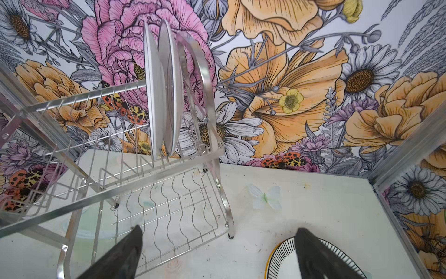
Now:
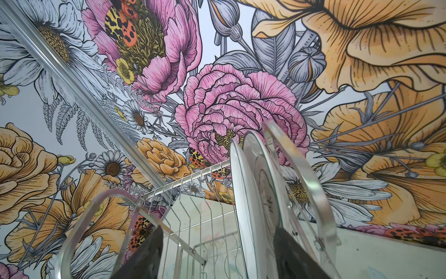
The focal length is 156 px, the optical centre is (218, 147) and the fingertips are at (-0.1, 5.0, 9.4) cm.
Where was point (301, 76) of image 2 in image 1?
[211, 13]
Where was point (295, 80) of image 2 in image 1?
[207, 16]
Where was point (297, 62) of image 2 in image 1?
out of view
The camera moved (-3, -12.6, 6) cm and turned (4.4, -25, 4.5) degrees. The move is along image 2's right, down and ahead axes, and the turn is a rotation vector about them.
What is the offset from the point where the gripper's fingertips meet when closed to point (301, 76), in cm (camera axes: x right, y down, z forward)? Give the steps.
In image 1: (211, 13)
Lens distortion: small, but non-square pixels can throw off triangulation
Depth by eye ~ 25.9 cm
Right of the camera ~ 13.7 cm
Down from the camera ~ -11.1 cm
Offset = (right, down, depth) - fingertips = (13.7, -11.1, 25.9) - (-0.1, 5.0, 9.4) = (13.8, -16.1, 16.5) cm
If I closed now, would that point be between the fingertips? no
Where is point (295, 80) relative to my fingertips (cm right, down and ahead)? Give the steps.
In image 1: (207, 16)
Lens distortion: small, but non-square pixels can throw off triangulation
Depth by eye ~ 26.6 cm
Right of the camera ~ 13.2 cm
Down from the camera ~ -10.8 cm
Offset = (right, down, depth) - fingertips = (13.2, -10.8, 26.6) - (-0.1, 5.0, 9.4) = (13.3, -15.8, 17.2) cm
If I closed now, would that point be between the fingertips? no
